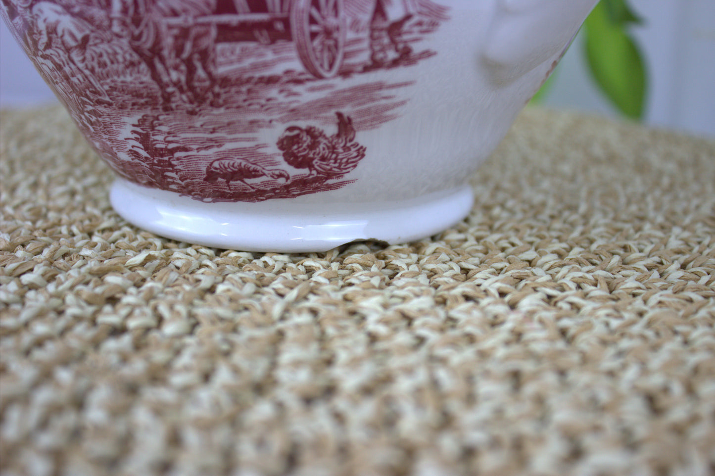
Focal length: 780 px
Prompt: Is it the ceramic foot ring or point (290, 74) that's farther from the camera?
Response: The ceramic foot ring

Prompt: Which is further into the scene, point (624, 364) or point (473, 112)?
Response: Point (473, 112)

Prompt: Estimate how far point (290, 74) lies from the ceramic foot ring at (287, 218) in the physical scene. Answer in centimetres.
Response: About 3.6 cm

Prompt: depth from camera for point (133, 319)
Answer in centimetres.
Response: About 14.6 cm

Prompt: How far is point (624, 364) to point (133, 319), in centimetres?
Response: About 9.0 cm

